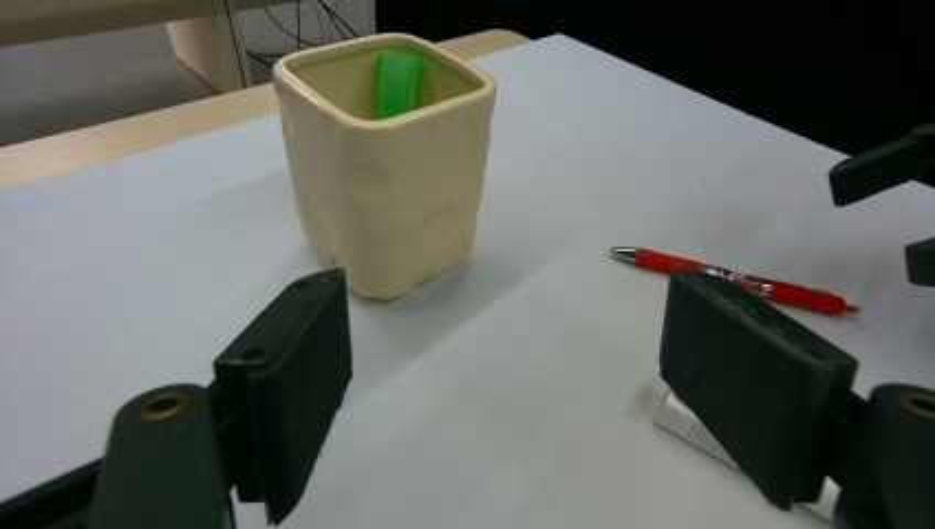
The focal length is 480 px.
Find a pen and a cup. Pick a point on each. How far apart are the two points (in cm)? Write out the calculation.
Pen: pixel (790, 294), depth ≈ 29.0 cm
Cup: pixel (387, 170), depth ≈ 19.8 cm
Gap in the image plane ≈ 23.7 cm
Depth gap = 29.0 - 19.8 = 9.2 cm
Distance = √(gap in the image plane² + depth gap²) = √(23.7² + 9.2²) = 25.4 cm
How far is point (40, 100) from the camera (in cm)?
160.8
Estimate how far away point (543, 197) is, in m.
0.354
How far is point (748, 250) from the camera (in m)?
0.331
